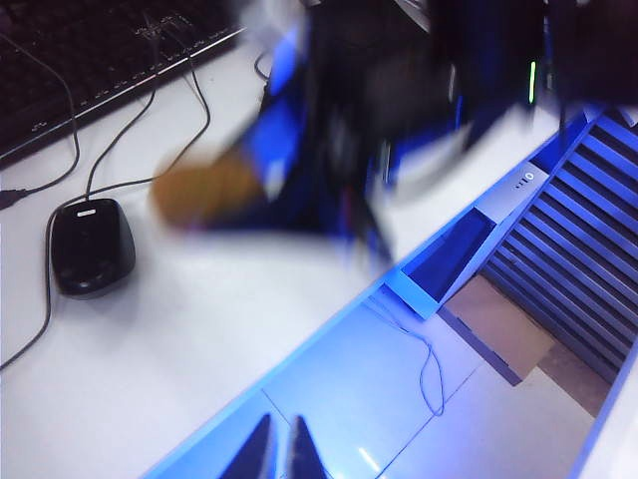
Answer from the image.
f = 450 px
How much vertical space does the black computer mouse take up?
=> 4.5 cm
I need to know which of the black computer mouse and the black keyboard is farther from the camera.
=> the black keyboard
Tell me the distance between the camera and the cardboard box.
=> 124.7 cm
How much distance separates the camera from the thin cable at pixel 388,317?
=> 124.8 cm
